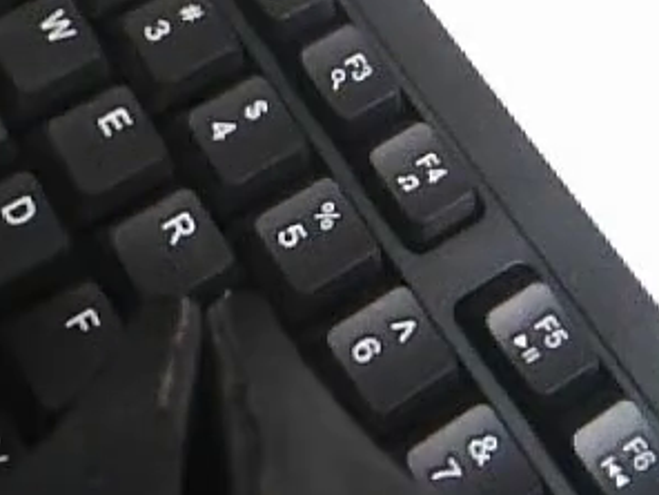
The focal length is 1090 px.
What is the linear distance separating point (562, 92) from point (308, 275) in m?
0.069

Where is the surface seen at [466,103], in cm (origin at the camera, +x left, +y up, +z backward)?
(-2.1, 2.2, -17.3)

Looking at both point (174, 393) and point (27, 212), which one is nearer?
point (174, 393)

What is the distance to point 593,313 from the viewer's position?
0.167 m

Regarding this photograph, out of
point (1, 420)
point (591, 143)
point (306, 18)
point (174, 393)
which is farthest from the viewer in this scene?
point (591, 143)

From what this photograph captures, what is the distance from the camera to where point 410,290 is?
16.3 cm

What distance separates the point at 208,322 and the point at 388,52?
0.079m

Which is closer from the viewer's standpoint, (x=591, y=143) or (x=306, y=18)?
(x=306, y=18)

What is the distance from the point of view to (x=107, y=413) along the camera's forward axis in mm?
88

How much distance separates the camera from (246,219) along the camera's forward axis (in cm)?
16.1

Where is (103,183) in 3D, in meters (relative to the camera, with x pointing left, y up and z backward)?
(0.033, 0.009, -0.157)

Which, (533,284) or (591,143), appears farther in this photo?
(591,143)

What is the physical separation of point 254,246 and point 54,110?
0.120ft

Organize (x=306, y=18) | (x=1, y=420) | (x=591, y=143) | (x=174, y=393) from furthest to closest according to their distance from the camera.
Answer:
(x=591, y=143)
(x=306, y=18)
(x=1, y=420)
(x=174, y=393)

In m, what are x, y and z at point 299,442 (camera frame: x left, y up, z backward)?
(0.002, -0.015, -0.086)

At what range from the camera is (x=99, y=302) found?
0.153m

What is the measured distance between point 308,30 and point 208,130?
24 millimetres

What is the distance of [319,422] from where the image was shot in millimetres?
90

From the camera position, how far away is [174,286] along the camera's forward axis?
0.508ft

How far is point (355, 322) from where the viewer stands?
15.8 centimetres

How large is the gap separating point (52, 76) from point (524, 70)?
0.087 m

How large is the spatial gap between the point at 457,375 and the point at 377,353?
12 millimetres

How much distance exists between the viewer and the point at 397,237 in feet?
0.544
